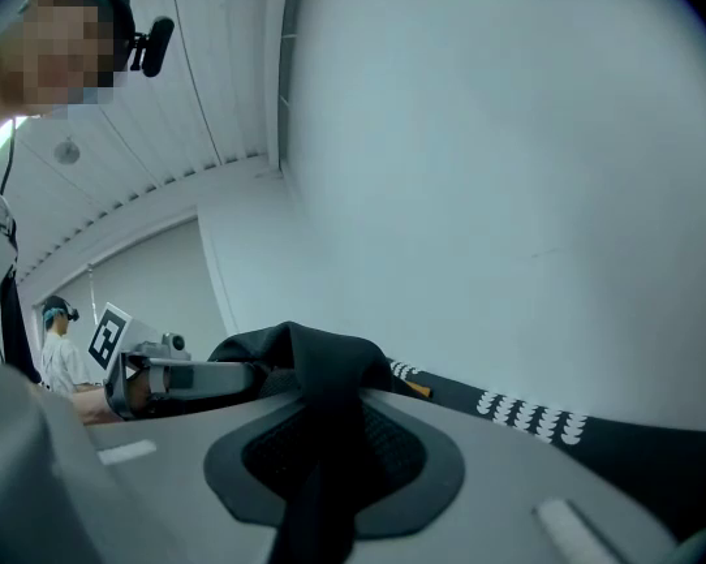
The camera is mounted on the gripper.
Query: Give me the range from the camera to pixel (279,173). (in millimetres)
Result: about 2004 millimetres
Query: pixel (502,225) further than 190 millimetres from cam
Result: yes
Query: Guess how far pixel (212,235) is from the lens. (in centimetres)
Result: about 171.0 centimetres
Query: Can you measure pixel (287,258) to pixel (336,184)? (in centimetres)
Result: about 99.6 centimetres
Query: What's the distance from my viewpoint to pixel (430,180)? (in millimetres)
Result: about 540 millimetres
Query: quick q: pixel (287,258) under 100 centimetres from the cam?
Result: no
